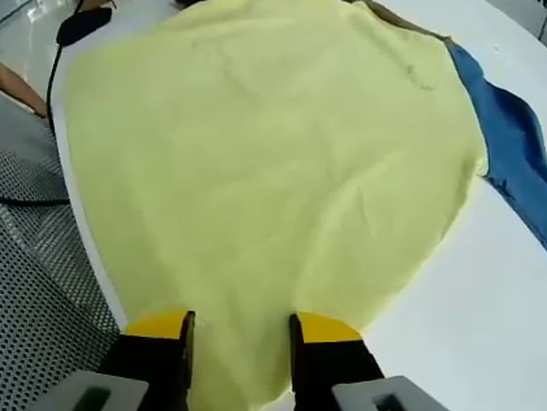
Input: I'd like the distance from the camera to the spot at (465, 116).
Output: About 19.2 cm.
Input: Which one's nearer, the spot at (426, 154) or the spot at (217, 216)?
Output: The spot at (217, 216) is in front.
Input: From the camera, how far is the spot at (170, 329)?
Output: 8.9 cm or so.
